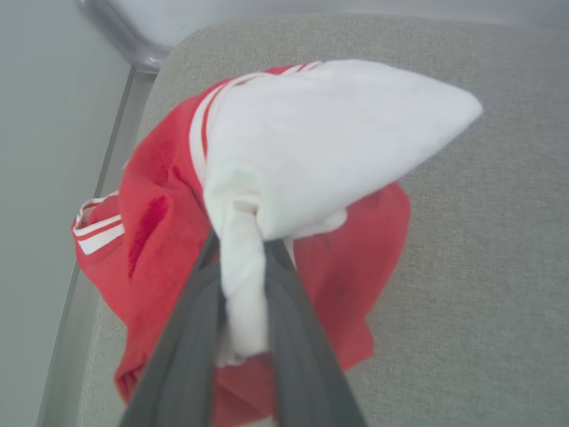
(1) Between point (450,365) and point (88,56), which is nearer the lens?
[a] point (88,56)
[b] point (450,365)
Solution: [b] point (450,365)
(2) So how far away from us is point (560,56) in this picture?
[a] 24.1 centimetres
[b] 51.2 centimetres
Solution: [a] 24.1 centimetres
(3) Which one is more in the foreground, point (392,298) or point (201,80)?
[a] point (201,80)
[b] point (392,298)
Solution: [b] point (392,298)
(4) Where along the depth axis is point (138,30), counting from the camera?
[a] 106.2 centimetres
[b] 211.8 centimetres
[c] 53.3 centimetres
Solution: [c] 53.3 centimetres
